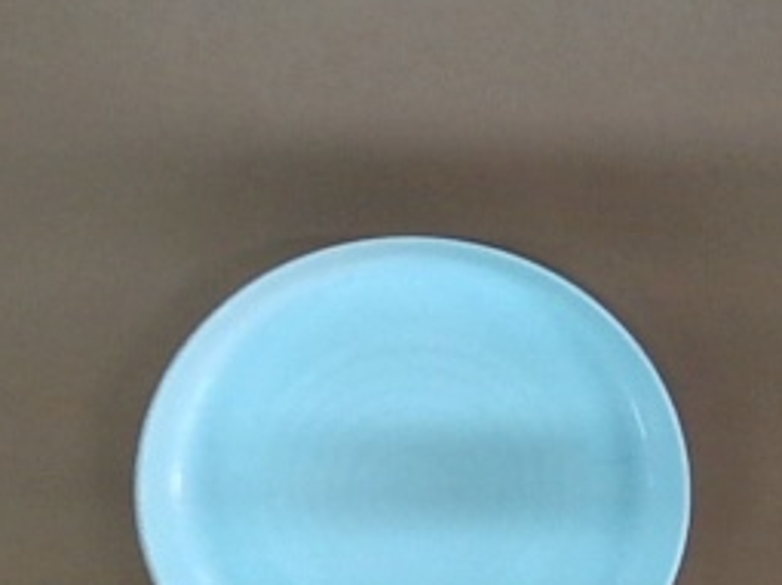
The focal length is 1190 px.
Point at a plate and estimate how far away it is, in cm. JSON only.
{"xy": [412, 460], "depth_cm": 40.8}
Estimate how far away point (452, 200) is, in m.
0.38
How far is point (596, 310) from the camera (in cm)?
38.4
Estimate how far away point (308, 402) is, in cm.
40.0
